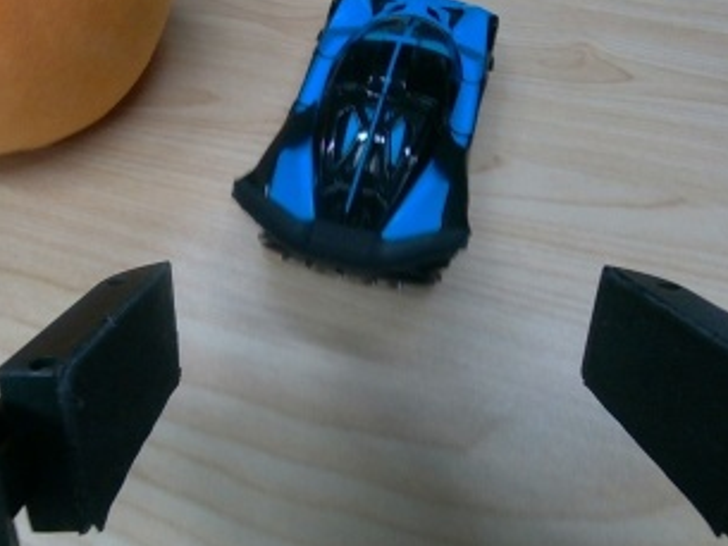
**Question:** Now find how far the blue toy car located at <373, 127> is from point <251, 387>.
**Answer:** 8.7 centimetres.

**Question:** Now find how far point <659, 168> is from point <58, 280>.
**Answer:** 21.7 centimetres.

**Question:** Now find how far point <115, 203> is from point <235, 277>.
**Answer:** 5.5 centimetres.

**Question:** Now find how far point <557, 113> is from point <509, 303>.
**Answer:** 9.0 centimetres.

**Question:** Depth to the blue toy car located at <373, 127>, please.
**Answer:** 16.1 centimetres.

